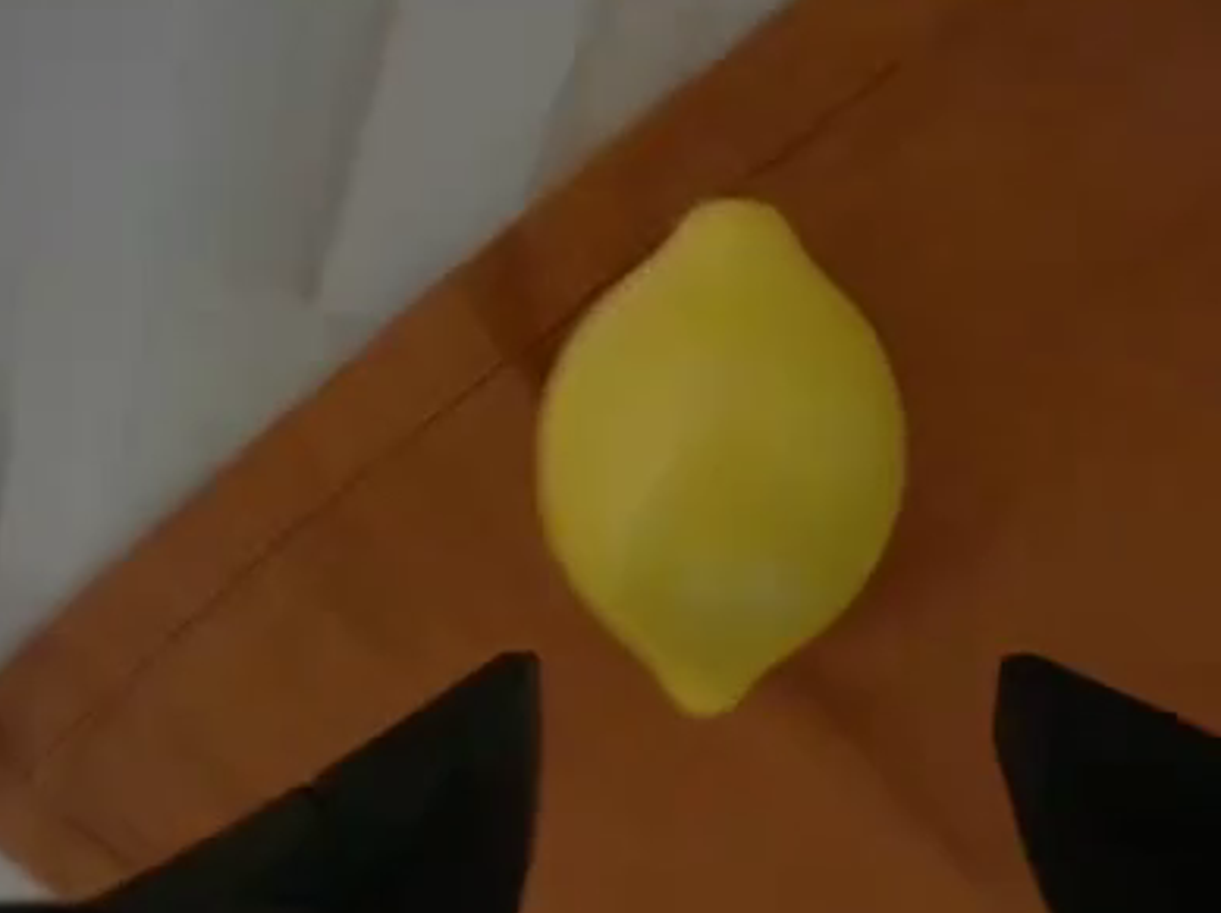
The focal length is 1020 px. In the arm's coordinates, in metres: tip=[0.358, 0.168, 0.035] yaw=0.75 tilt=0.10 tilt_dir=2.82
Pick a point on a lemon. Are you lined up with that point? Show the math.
Lemon: pixel (723, 456)
Where the gripper would land: (771, 667)
Offset right in the image ≈ -0.006 m
Offset up in the image ≈ 0.027 m
Image right, in the arm's axes = (cos(yaw), sin(yaw)) = (cos(0.75), sin(0.75)) = (0.732, 0.682)
Image up, in the arm's axes = (-sin(yaw), cos(yaw)) = (-0.682, 0.732)
Move = offset right * image right + offset up * image up = -0.006 * (0.732, 0.682) + 0.027 * (-0.682, 0.732) = (-0.023, 0.016) m
Goal = tip + move = (0.358, 0.168) + (-0.023, 0.016) = (0.335, 0.184) m
Length of the move = sqrt((-0.023)^2 + 0.016^2) = 0.028 m
Lined up (within 0.02 m)? 0.028 >= 0.02, so no
